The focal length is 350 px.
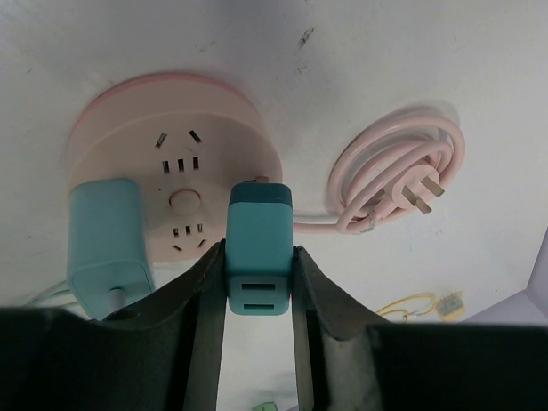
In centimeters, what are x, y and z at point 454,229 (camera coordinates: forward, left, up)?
(37.1, -19.4, -2.5)

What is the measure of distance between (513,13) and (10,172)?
265mm

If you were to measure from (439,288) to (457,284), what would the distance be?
0.042m

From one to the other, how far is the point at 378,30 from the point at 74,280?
0.169 m

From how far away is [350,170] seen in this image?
0.233 meters

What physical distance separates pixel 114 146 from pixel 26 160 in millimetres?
56

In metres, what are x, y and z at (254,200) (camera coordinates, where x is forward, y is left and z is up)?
(0.139, 0.008, 0.002)

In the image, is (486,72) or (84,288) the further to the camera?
(486,72)

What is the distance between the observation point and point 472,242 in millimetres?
419

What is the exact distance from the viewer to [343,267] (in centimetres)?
35.1

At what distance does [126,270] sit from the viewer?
0.124 metres

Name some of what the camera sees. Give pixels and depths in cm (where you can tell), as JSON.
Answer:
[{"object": "round pink socket", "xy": [162, 128], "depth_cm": 13.5}, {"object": "teal plug", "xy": [258, 228], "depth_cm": 13.4}, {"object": "pink coiled cable", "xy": [398, 177]}, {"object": "light-blue plug", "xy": [104, 239], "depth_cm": 12.4}]

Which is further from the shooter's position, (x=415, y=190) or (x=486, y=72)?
(x=415, y=190)

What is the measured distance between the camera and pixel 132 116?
5.15 inches

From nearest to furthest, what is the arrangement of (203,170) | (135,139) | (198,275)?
1. (198,275)
2. (135,139)
3. (203,170)

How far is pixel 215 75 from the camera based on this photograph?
0.514 ft

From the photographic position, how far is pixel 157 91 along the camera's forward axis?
14.1 cm

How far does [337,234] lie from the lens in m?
0.297
